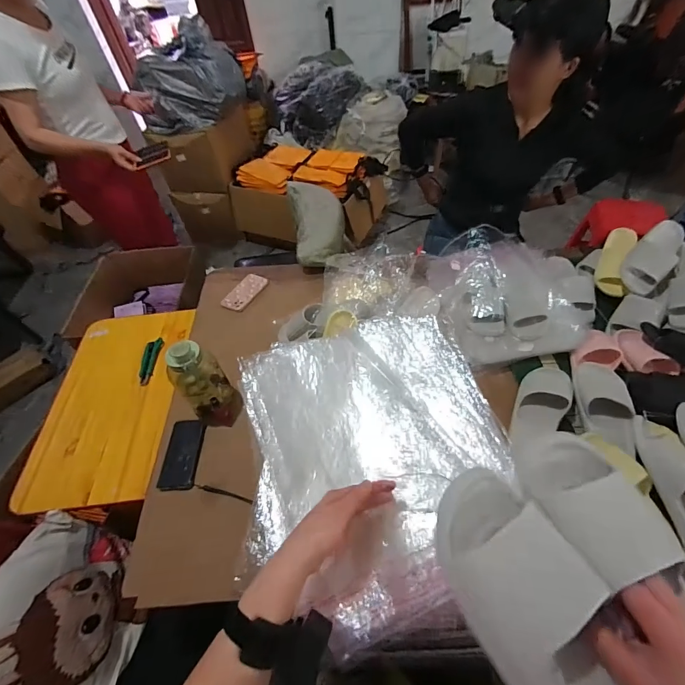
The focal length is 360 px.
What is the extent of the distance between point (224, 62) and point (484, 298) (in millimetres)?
2165

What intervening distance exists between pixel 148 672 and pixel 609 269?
163.5 centimetres

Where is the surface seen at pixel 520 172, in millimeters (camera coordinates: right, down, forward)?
(662, -621, 1338)

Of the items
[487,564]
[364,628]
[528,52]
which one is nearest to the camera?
[487,564]

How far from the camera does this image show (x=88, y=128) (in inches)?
59.39

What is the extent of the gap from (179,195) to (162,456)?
7.298ft

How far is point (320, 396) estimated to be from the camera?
0.602 meters

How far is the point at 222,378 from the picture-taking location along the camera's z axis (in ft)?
3.045

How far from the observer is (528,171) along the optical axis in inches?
52.54

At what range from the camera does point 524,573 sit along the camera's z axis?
320 millimetres

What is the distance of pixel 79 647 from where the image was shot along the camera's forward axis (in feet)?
2.399

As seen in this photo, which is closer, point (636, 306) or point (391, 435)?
point (391, 435)

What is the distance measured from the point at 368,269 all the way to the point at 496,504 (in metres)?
0.807

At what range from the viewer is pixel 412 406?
0.577 m

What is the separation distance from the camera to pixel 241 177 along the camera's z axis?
2.510 m

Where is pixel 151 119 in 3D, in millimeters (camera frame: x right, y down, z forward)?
(-1053, -1228, 2121)

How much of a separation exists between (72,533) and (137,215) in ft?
5.153

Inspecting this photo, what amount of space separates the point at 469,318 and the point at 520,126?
0.617 metres

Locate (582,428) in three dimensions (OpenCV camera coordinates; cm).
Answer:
(57.5, 20.8, 82.7)

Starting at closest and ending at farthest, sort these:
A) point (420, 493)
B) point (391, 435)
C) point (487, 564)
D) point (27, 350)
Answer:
1. point (487, 564)
2. point (420, 493)
3. point (391, 435)
4. point (27, 350)

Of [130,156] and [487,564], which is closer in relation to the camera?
[487,564]

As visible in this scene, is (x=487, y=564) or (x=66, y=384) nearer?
(x=487, y=564)

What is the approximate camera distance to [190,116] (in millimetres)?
2189
